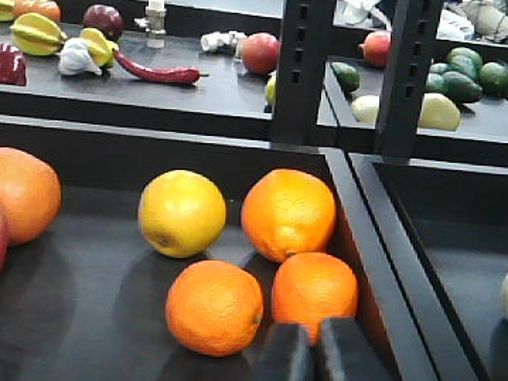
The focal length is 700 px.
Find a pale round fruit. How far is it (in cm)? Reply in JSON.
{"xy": [180, 207], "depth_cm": 64.2}
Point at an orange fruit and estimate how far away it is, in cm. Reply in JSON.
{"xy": [23, 183], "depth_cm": 62.9}
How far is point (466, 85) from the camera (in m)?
1.321
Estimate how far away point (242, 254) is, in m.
0.708
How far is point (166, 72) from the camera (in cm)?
119.9
